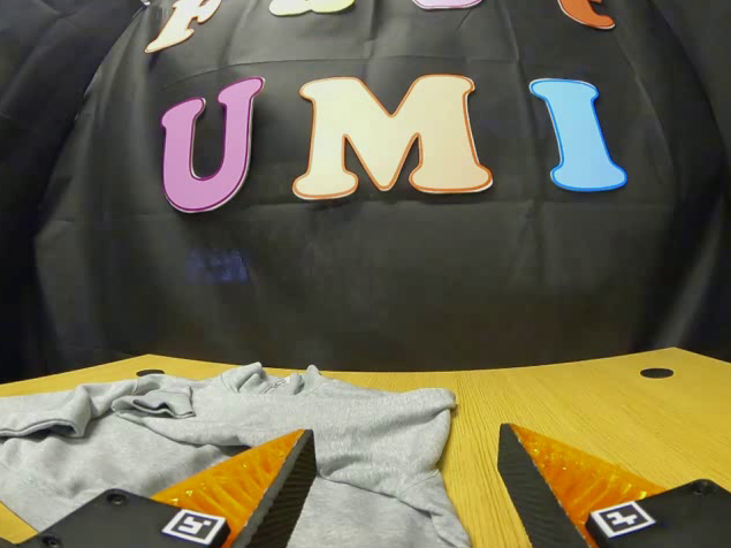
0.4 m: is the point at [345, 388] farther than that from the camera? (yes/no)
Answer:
yes
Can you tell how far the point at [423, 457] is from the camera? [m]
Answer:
0.269 m
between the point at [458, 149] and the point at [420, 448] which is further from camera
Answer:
the point at [458, 149]
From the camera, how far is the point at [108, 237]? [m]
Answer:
0.775 m
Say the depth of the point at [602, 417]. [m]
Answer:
0.339 m
